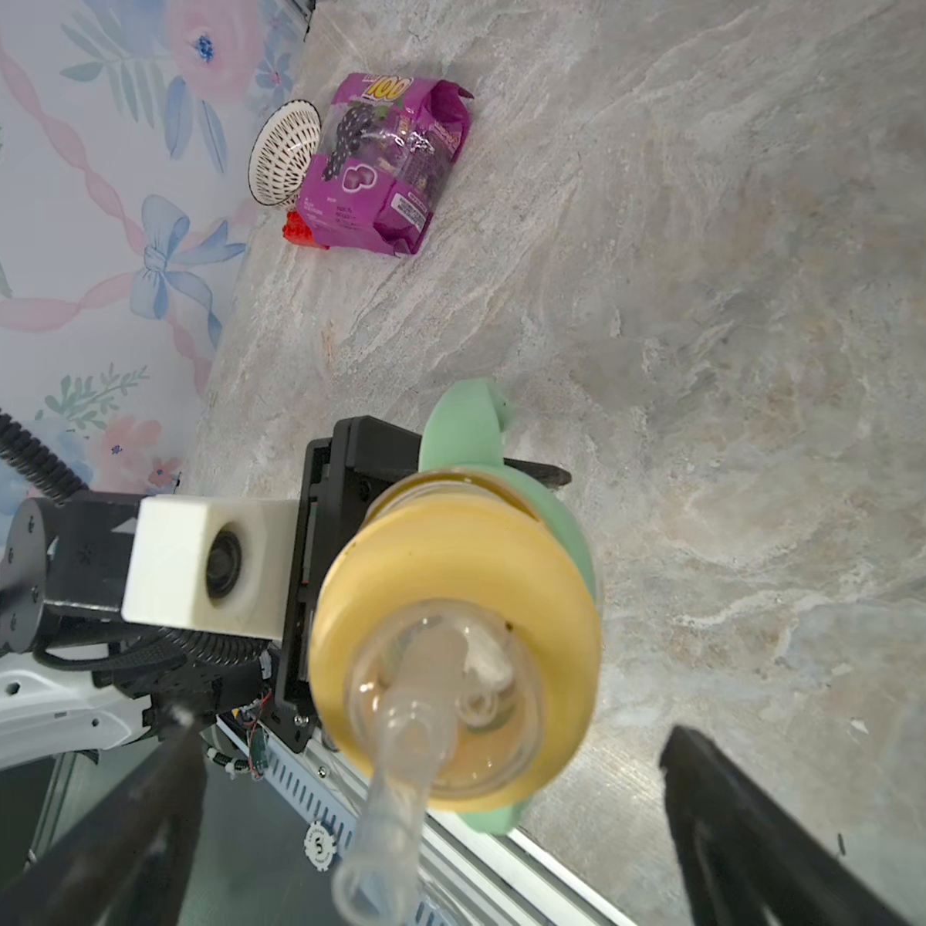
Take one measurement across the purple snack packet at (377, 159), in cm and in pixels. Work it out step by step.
True span ≈ 13.4 cm
Edge pixels: (321, 140), (445, 183)
Apparent span = sqrt((445 - 321)^2 + (183 - 140)^2) = 131 px
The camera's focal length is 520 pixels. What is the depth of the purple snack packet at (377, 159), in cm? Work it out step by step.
Depth = focal length * true span / apparent span = 520 * 13.4 / 131 = 53.2 cm
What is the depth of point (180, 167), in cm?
66.4
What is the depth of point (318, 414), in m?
0.581
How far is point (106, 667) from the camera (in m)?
0.254
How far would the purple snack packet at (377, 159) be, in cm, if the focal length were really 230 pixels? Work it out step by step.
Depth = focal length * true span / apparent span = 230 * 13.4 / 131 = 23.5 cm
